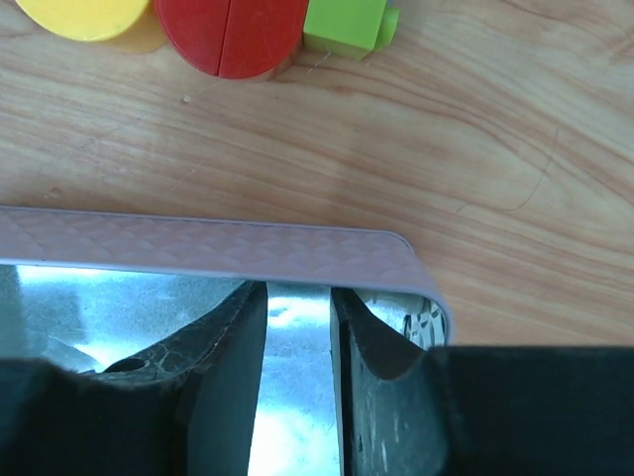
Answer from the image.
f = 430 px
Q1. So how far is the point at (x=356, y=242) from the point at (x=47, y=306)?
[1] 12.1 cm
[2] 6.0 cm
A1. 1

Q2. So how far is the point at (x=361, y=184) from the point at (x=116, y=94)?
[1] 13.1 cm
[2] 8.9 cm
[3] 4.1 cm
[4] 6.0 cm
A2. 2

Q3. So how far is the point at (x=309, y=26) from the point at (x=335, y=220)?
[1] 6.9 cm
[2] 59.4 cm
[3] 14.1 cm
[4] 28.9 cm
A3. 1

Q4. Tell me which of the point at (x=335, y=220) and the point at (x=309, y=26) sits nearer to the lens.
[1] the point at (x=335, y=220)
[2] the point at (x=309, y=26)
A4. 2

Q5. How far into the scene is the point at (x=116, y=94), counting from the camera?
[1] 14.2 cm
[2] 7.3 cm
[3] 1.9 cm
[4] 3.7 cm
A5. 1

